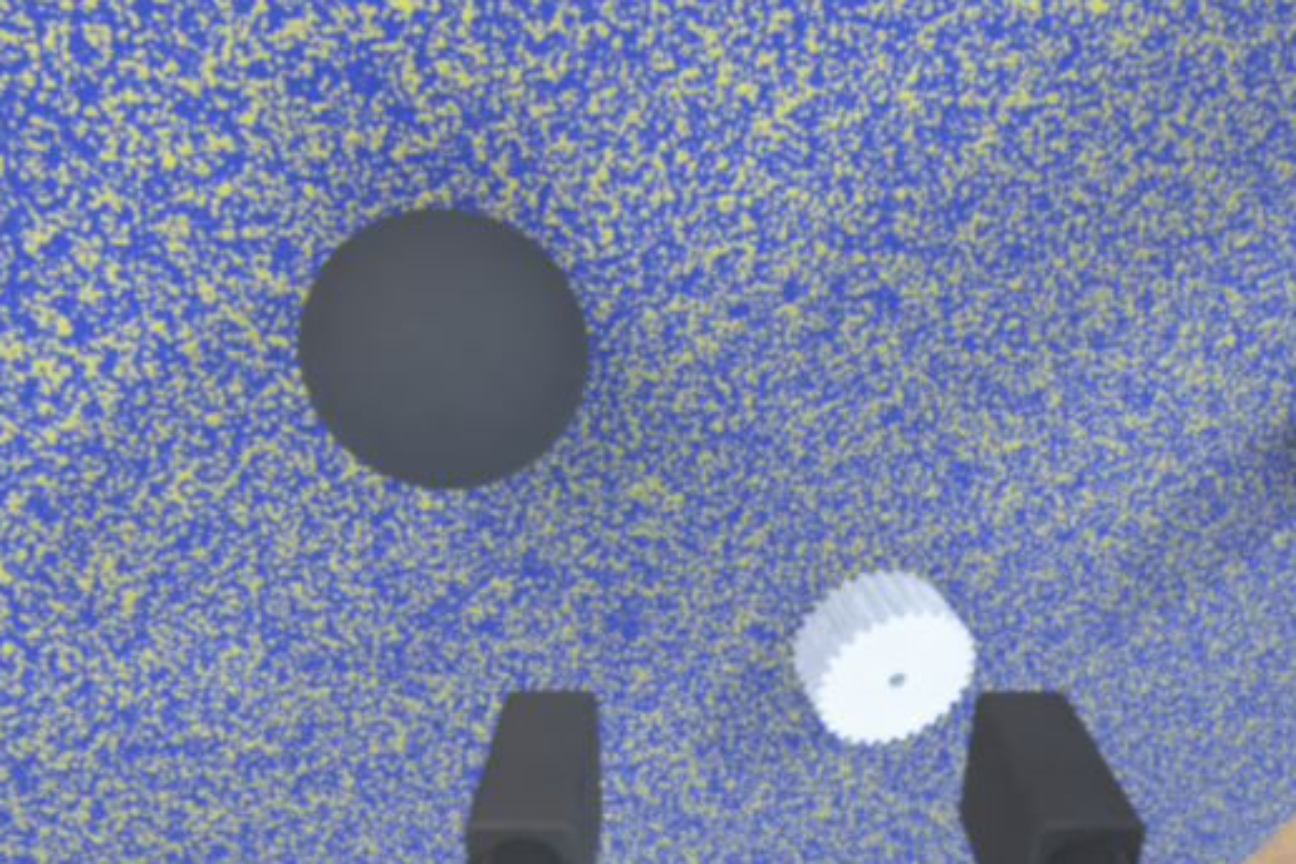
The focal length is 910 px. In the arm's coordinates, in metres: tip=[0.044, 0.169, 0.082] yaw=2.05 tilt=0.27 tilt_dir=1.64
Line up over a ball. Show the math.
Ball: at (443, 347)
Where the gripper would land: (592, 329)
Offset right in the picture: about -0.034 m
Offset up in the picture: about 0.019 m
Picture right, in the arm's axes = (cos(yaw), sin(yaw)) = (cos(2.05), sin(2.05)) = (-0.461, 0.887)
Picture up, in the arm's axes = (-sin(yaw), cos(yaw)) = (-0.887, -0.461)
Move = offset right * picture right + offset up * picture up = -0.034 * (-0.461, 0.887) + 0.019 * (-0.887, -0.461) = (-0.001, -0.039) m
New position = tip + move = (0.044, 0.169) + (-0.001, -0.039) = (0.043, 0.130) m
Length of the move = sqrt((-0.001)^2 + (-0.039)^2) = 0.039 m
Lined up already (within 0.02 m)? 0.039 >= 0.02, so no
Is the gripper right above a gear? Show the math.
Gear: at (882, 656)
Where the gripper would land: (592, 329)
Offset right in the picture: about 0.076 m
Offset up in the picture: about -0.101 m
Picture right, in the arm's axes = (cos(yaw), sin(yaw)) = (cos(2.05), sin(2.05)) = (-0.461, 0.887)
Picture up, in the arm's axes = (-sin(yaw), cos(yaw)) = (-0.887, -0.461)
Move = offset right * picture right + offset up * picture up = 0.076 * (-0.461, 0.887) + (-0.101) * (-0.887, -0.461) = (0.055, 0.114) m
New position = tip + move = (0.044, 0.169) + (0.055, 0.114) = (0.099, 0.283) m
Length of the move = sqrt(0.055^2 + 0.114^2) = 0.127 m
Lined up (within 0.02 m)? 0.127 >= 0.02, so no
